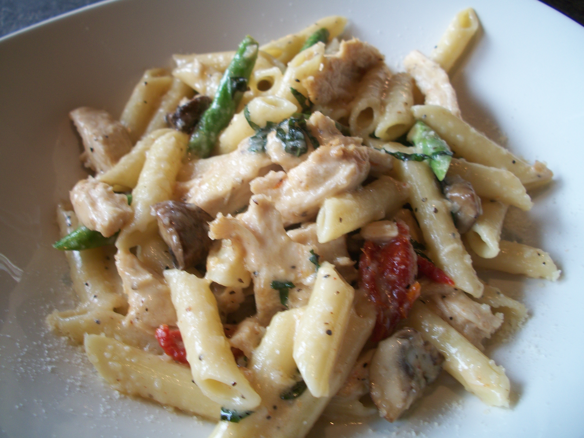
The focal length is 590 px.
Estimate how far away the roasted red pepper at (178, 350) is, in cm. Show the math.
Edges: (154, 333), (245, 364)
True span ~ 2.8 cm
Span in pixels = sqrt((245 - 154)**2 + (364 - 333)**2) = 96 px
Depth = focal length * true span / span in pixels = 590 * 2.8 / 96 = 17.2 cm
